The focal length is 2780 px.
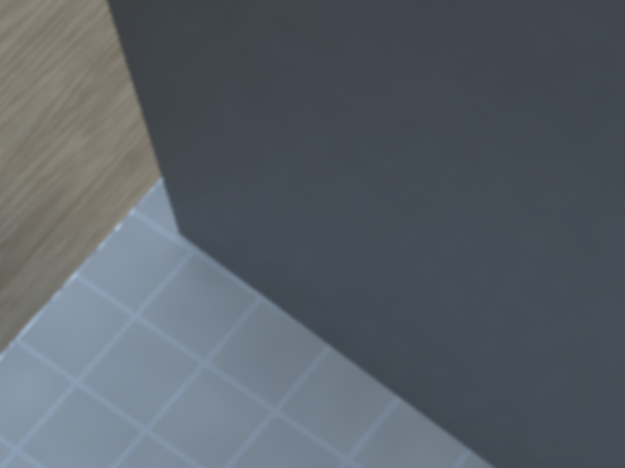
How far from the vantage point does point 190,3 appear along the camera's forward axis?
0.710 m

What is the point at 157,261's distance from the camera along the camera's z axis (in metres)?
0.867

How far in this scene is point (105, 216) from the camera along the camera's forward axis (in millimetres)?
1704

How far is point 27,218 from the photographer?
170.9 cm

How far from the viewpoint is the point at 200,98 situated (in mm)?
759
